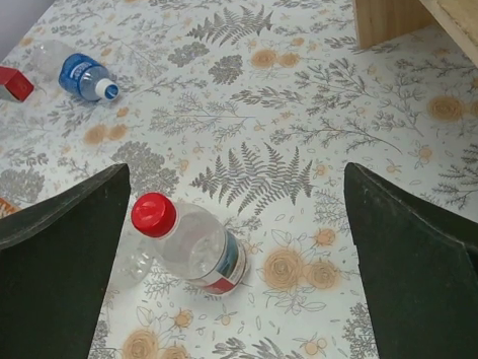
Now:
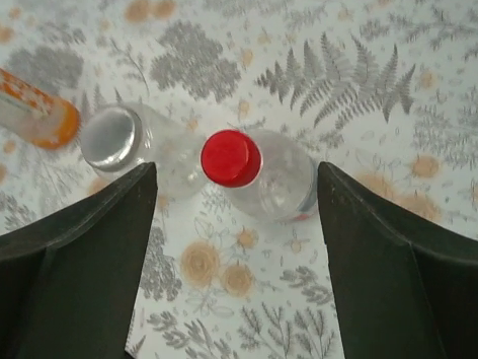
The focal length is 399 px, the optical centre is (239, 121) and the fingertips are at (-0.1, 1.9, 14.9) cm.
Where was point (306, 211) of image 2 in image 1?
[227, 275]
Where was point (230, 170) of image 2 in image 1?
[150, 219]
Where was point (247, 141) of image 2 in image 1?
[163, 199]
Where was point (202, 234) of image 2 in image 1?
[143, 321]
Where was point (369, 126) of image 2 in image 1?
[280, 209]
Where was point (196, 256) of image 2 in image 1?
[137, 343]
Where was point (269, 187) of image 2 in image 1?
[196, 254]
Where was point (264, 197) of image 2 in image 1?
[191, 261]
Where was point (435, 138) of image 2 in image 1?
[331, 213]
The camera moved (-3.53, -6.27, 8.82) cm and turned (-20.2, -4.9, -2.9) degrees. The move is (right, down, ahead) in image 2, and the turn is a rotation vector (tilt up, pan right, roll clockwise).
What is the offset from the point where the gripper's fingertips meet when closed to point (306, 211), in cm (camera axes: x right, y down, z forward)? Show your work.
Match in image 1: (227, 275)
Lens distortion: small
Without the rotation = (227, 275) rotated by (20.2, 4.9, 2.9) degrees = (257, 127)
Parallax in y = 127 - 211 = -84 px
Pixels from centre = 127 - 121 = 6 px
Depth = (focal length · move down - pixels from centre · move ahead) / parallax = (399 · (-6.27) - 6 · 8.82) / (-84) = (-2501.73 - 52.92) / (-84) = -2554.65 / (-84) = 30.4 cm
Right of the camera = (x - centre x) · depth / focal length = (306 - 239) · 30.4 / 399 = 5.1 cm
Down from the camera = (y - centre y) · depth / focal length = (211 - 121) · 30.4 / 399 = 6.9 cm
Offset = (right, down, depth) - fingertips = (5.1, 6.9, 30.4) - (-0.1, 1.9, 14.9) = (5.2, 5.0, 15.5) cm
Is that point where the fingertips would close? no
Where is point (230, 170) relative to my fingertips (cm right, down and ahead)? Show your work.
Match in image 1: (150, 219)
Lens distortion: small
Without the rotation = (150, 219) rotated by (20.2, 4.9, 2.9) degrees = (186, 72)
Parallax in y = 72 - 170 = -98 px
Pixels from centre = 72 - 121 = -49 px
Depth = (focal length · move down - pixels from centre · move ahead) / parallax = (399 · (-6.27) - (-49) · 8.82) / (-98) = (-2501.73 - (-432.18)) / (-98) = -2069.55 / (-98) = 21.1 cm
Right of the camera = (x - centre x) · depth / focal length = (230 - 239) · 21.1 / 399 = -0.5 cm
Down from the camera = (y - centre y) · depth / focal length = (170 - 121) · 21.1 / 399 = 2.6 cm
Offset = (right, down, depth) - fingertips = (-0.5, 2.6, 21.1) - (-0.1, 1.9, 14.9) = (-0.4, 0.7, 6.2) cm
Is that point where the fingertips would close? no
